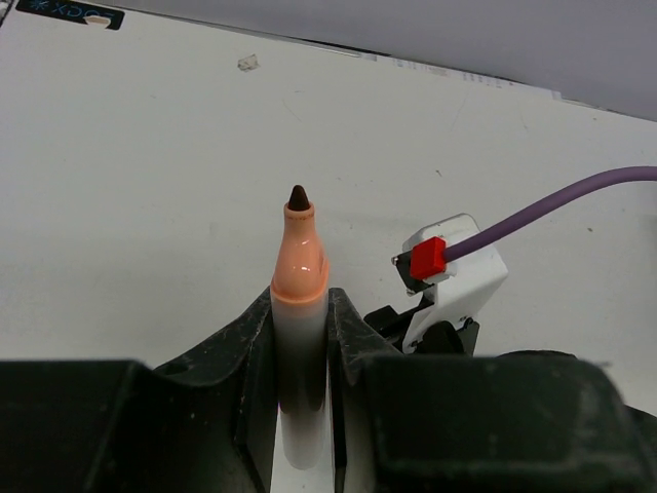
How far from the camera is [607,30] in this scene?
532 mm

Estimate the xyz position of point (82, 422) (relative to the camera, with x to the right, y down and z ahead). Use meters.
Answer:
(-0.019, 0.014, 0.031)

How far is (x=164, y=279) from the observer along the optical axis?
0.361 meters

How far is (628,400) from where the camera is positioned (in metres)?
0.409

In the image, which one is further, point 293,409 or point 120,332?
point 120,332

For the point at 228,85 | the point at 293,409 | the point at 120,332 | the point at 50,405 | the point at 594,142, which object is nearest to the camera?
the point at 50,405

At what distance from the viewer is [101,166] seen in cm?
39.3

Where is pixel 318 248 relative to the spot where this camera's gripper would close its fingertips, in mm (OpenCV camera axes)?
(5, -17, -47)

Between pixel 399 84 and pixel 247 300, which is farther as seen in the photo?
pixel 399 84

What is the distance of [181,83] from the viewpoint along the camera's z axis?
1.498ft

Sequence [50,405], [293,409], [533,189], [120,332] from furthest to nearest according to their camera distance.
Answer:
[533,189] → [120,332] → [293,409] → [50,405]

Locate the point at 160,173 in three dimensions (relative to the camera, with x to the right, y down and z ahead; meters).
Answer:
(-0.161, -0.078, 0.404)

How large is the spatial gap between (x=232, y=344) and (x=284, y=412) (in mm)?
50

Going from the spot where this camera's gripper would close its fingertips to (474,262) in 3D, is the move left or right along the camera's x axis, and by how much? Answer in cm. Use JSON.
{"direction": "right", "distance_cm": 9.0}

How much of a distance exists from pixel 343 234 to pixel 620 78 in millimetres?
524

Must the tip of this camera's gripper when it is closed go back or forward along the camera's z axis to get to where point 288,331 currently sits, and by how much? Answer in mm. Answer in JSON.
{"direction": "back", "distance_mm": 42}

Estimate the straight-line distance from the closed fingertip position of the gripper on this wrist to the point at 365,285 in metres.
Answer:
0.257

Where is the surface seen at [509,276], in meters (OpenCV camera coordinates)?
(0.208, 0.029, 0.442)

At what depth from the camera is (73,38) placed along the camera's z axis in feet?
1.478

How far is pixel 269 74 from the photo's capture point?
490 mm

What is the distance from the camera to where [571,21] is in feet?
1.712

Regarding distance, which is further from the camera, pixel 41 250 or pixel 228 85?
pixel 228 85

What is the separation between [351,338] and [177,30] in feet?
1.718

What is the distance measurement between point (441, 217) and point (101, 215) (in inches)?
13.84

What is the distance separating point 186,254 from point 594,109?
2.049 feet

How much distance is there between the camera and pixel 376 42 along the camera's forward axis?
1.839 ft

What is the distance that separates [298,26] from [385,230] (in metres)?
0.317
